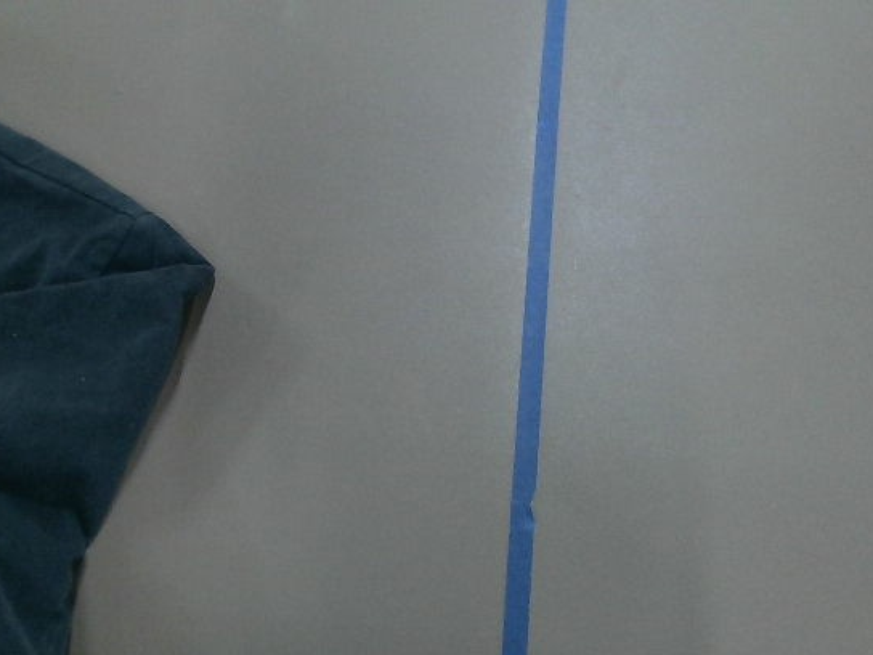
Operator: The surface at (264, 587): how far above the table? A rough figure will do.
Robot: approximately 0 cm
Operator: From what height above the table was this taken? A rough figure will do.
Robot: approximately 31 cm
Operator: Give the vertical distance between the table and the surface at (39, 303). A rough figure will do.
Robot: approximately 2 cm
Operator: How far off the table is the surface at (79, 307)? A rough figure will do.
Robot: approximately 2 cm
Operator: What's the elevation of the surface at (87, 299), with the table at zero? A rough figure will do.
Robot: approximately 2 cm
